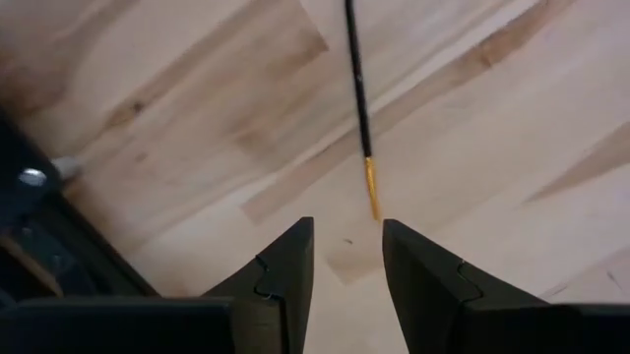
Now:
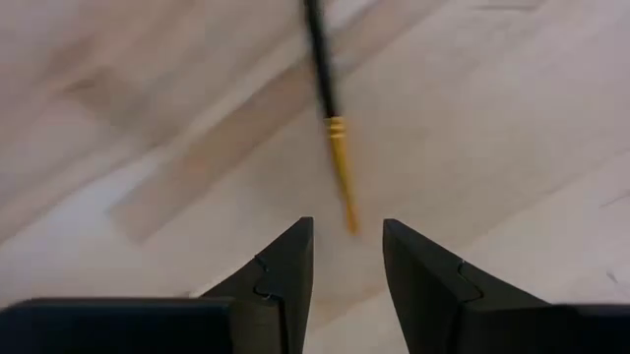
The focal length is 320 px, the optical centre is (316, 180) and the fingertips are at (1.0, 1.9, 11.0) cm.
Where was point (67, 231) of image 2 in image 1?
[215, 218]
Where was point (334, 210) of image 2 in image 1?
[365, 207]
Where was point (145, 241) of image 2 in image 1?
[258, 224]
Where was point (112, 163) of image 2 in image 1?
[248, 180]
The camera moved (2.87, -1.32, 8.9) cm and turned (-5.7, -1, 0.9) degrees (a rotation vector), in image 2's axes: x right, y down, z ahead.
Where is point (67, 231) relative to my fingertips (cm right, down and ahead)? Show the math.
Match in image 1: (215, 218)
Lens distortion: small
Corrected for the turn = (215, 218) rotated by (5.7, 1, -0.9) degrees = (222, 187)
Shift in x = 222 − 67 = 155 px
Pixels from centre = 222 − 316 = -94 px
Depth = (focal length × move right − pixels from centre × move ahead) ÷ shift = (320 × 2.87 − (-94) × 8.9) ÷ 155 = (918.4 − (-836.6)) ÷ 155 = 1755 ÷ 155 = 11.3 cm
Right of the camera ≈ -8.9 cm
Down from the camera ≈ 1.9 cm
Offset = (right, down, depth) − fingertips = (-8.9, 1.9, 11.3) − (1.0, 1.9, 11.0) = (-9.9, 0.0, 0.3) cm
Between the fingers? no
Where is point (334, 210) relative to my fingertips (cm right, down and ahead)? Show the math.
Match in image 1: (365, 207)
Lens distortion: small
Corrected for the turn = (365, 207) rotated by (5.7, 1, -0.9) degrees = (371, 174)
Shift in x = 371 − 334 = 37 px
Pixels from centre = 371 − 316 = 55 px
Depth = (focal length × move right − pixels from centre × move ahead) ÷ shift = (320 × 2.87 − 55 × 8.9) ÷ 37 = (918.4 − 489.5) ÷ 37 = 428.9 ÷ 37 = 11.6 cm
Right of the camera = (x − centre x) × depth ÷ focal length = (334 − 316) × 11.6 ÷ 320 = 0.7 cm
Down from the camera = (y − centre y) × depth ÷ focal length = (210 − 180) × 11.6 ÷ 320 = 1.1 cm
Offset = (right, down, depth) − fingertips = (0.7, 1.1, 11.6) − (1.0, 1.9, 11.0) = (-0.3, -0.8, 0.6) cm
Between the fingers? maybe
